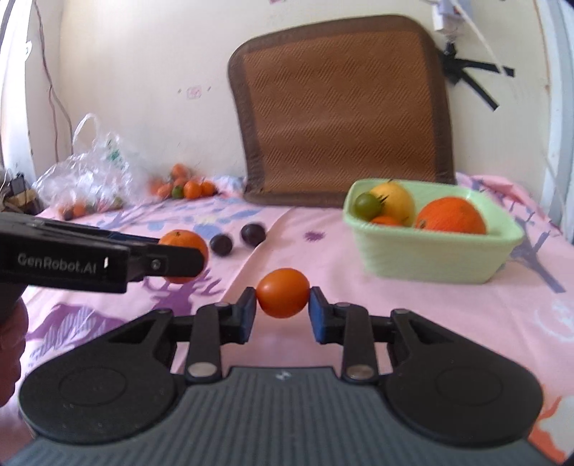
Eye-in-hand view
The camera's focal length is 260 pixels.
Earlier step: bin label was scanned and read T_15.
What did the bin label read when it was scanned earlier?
T_15
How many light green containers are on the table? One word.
One
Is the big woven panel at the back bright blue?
No, the woven panel is brown.
Check whether the distance from the camera to the cream wall at (144, 72) exceeds 0.2 m. Write 1 for yes and 0 for no.
1
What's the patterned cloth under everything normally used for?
Covering and protecting a table
What's the distance from my viewpoint to the basket at (431, 258)?
0.19 m
